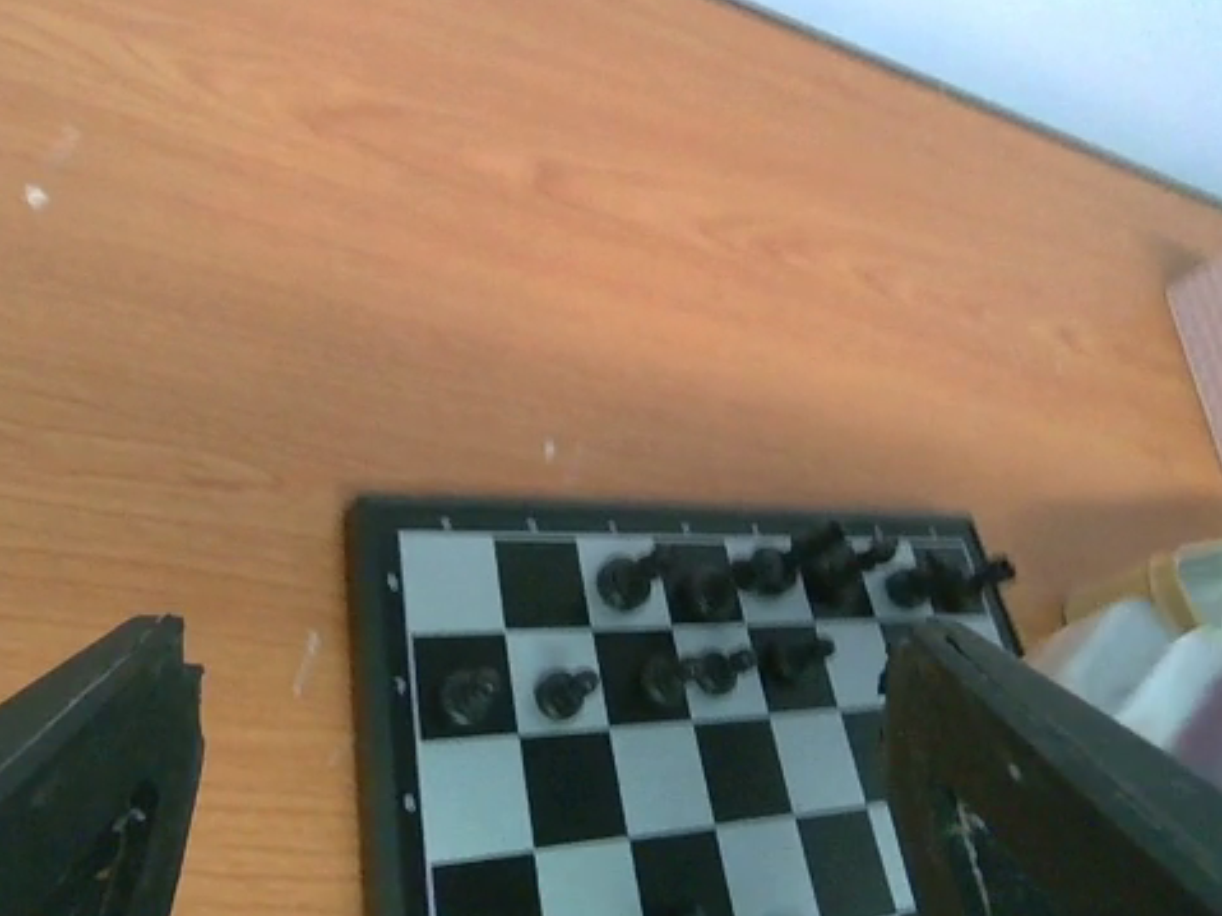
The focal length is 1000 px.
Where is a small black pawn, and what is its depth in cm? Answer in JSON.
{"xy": [626, 577], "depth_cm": 33.8}
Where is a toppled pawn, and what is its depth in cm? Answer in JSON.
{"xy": [565, 687], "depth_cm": 30.8}
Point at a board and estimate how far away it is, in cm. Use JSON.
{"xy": [733, 812], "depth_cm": 31.6}
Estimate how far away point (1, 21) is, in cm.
38.1
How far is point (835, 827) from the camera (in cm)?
32.8
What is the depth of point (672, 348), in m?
0.44
